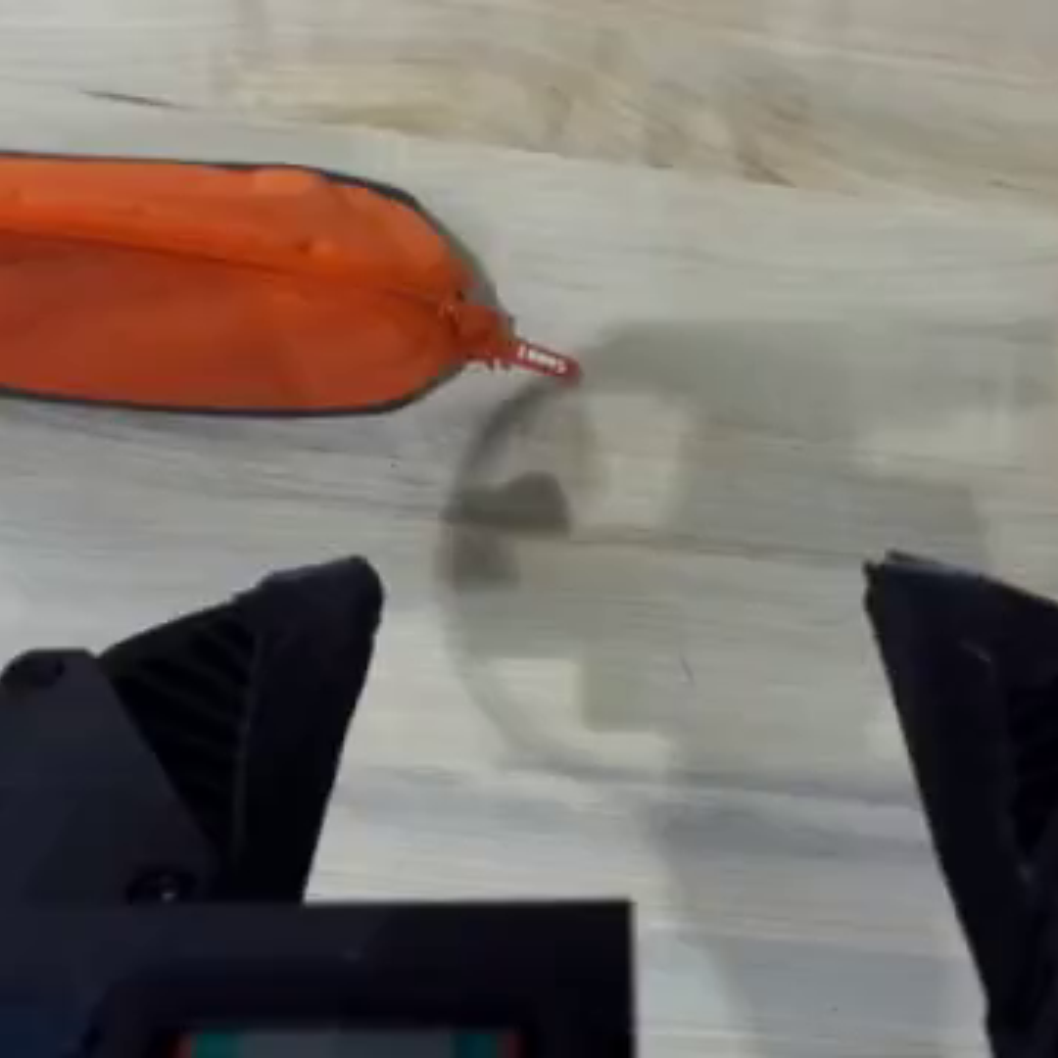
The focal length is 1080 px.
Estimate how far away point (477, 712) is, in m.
0.399
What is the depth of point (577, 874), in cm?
40.5
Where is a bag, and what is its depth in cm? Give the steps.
Position in the image: (116, 280)
Endpoints: (114, 403), (127, 160)
Size in the image = √((127 − 114)² + (403 − 160)²) = 243 px
Real size ≈ 7.5 cm
Depth = focal length × real size ÷ size in the image = 1080 × 7.5 ÷ 243 = 33.3 cm
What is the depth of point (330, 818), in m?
0.400
